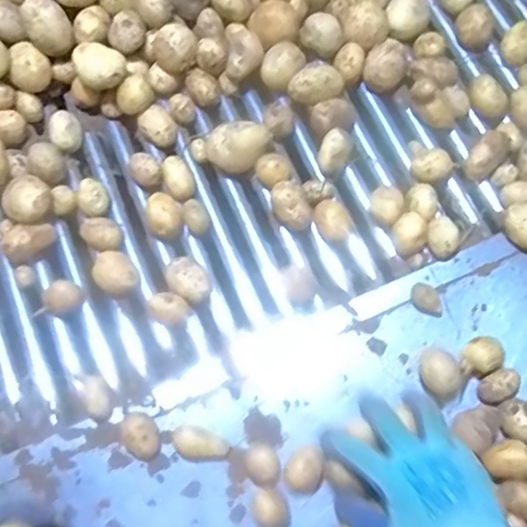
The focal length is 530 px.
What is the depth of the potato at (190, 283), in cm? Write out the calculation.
Edge pixels: (167, 264), (208, 296)
Physical size ≈ 5.1 cm
Size in the image = sqrt((208 - 167)^2 + (296 - 264)^2) = 52 px
Distance = focal length * physical size / size in the image = 530 * 5.1 / 52 = 52.0 cm
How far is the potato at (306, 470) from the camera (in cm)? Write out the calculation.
Edge pixels: (309, 445), (309, 494)
Physical size ≈ 4.4 cm
Size in the image = 494 - 445 = 49 px
Distance = focal length * physical size / size in the image = 530 * 4.4 / 49 = 47.6 cm
